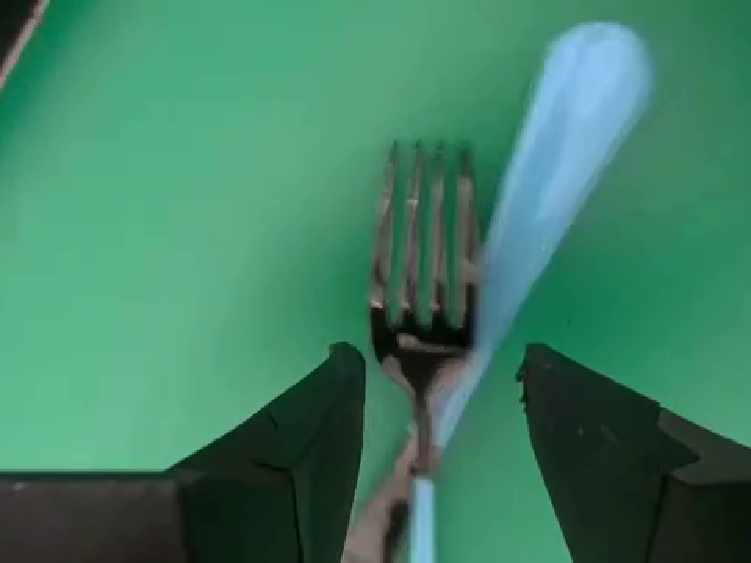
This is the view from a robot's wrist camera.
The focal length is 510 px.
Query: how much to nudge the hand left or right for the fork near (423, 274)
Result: left: 0.5 centimetres
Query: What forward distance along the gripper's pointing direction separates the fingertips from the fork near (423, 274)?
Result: 0.8 centimetres
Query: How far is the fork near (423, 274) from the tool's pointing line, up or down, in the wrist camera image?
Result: up: 2.0 centimetres
